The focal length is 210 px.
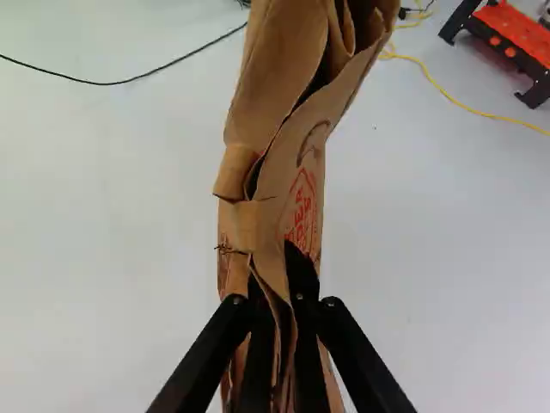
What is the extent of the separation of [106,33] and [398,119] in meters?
1.854

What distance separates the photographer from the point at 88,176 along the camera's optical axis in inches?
34.73

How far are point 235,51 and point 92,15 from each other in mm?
1148

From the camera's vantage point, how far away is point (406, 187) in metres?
0.867

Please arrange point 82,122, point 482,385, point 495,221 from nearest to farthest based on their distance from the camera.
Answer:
point 482,385
point 495,221
point 82,122

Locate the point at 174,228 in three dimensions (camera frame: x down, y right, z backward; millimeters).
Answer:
(51, -424, -803)

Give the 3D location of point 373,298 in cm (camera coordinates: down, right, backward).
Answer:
(28.6, 31.5, -70.7)

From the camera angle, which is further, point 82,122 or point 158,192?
point 82,122

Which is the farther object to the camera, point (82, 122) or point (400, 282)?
point (82, 122)

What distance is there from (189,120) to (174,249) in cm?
63.6

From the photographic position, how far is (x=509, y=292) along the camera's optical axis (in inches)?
28.10

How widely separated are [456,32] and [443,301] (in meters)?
1.593

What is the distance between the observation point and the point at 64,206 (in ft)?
2.726

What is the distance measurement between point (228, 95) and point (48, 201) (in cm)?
93.0

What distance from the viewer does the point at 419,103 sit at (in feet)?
3.428

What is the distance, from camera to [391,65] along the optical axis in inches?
45.47

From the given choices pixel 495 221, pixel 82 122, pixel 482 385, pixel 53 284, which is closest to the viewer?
pixel 482 385

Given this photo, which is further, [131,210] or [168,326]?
[131,210]

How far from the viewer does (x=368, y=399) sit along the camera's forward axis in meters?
0.085

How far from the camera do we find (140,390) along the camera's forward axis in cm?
61.4

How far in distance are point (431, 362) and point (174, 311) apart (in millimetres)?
857

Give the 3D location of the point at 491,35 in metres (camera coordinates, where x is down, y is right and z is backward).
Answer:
(-1.011, 1.175, -1.076)

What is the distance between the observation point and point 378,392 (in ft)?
0.264
